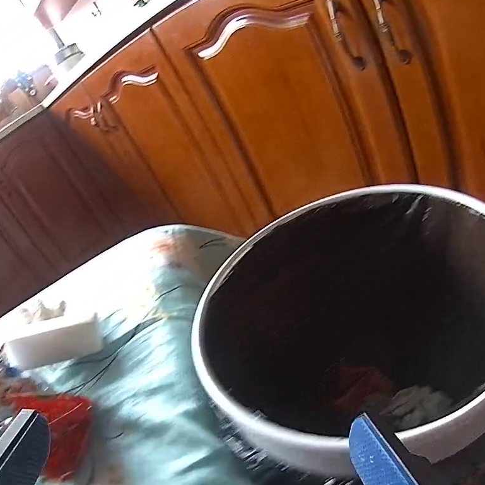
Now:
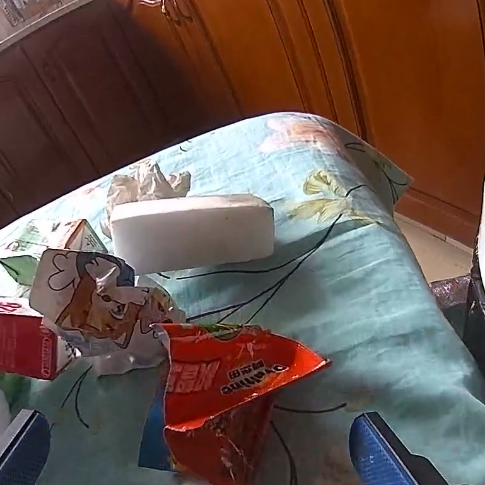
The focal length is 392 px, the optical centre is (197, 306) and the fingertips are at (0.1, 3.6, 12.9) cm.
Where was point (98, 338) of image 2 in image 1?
[1, 406]
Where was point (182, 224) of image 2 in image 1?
[44, 339]
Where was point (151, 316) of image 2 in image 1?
[26, 393]
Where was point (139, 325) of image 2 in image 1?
[19, 397]
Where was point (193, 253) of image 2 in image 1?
[52, 355]
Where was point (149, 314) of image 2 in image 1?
[25, 392]
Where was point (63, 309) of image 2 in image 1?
out of view
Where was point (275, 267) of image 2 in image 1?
[106, 356]
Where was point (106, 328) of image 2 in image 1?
[3, 400]
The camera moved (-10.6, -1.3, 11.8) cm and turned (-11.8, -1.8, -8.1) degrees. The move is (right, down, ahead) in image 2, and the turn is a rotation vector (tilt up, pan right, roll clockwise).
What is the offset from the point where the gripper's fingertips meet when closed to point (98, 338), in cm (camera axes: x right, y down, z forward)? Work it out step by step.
Match in image 1: (1, 406)
Lens distortion: too large to triangulate
Depth by eye ≈ 15.8 cm
Right of the camera = (x - centre x) × depth / focal length = (98 - 197) × 15.8 / 392 = -4.0 cm
Down from the camera = (y - centre y) × depth / focal length = (338 - 306) × 15.8 / 392 = 1.3 cm
From the fingertips = (right, down, depth) - fingertips = (-4.0, 1.3, 15.8) - (0.1, 3.6, 12.9) = (-4.1, -2.3, 2.9) cm
Between the fingers? no
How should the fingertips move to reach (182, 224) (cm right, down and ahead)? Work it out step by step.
Match in image 1: (44, 339)
Lens distortion: too large to triangulate
Depth by eye ≈ 18.4 cm
Right of the camera = (x - centre x) × depth / focal length = (182 - 197) × 18.4 / 392 = -0.7 cm
Down from the camera = (y - centre y) × depth / focal length = (224 - 306) × 18.4 / 392 = -3.8 cm
From the fingertips = (right, down, depth) - fingertips = (-0.7, -3.8, 18.4) - (0.1, 3.6, 12.9) = (-0.8, -7.4, 5.5) cm
Between the fingers? no
